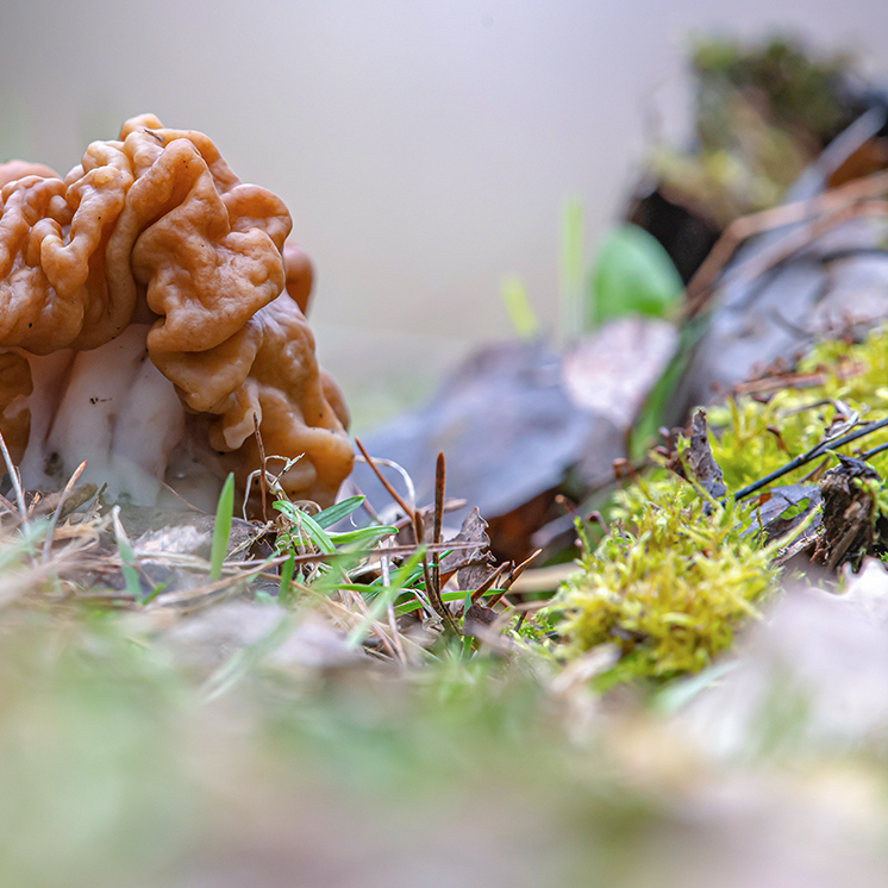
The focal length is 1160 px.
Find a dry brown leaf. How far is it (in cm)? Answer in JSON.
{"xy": [870, 670], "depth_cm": 15.0}
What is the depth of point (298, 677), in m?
0.153
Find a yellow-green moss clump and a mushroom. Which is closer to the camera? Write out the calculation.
Yellow-green moss clump: at (662, 580), depth ≈ 18.3 cm
Mushroom: at (114, 330), depth ≈ 23.7 cm
Compare the depths: 18.3 < 23.7
Answer: yellow-green moss clump
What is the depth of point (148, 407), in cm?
24.4
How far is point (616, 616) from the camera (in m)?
0.183
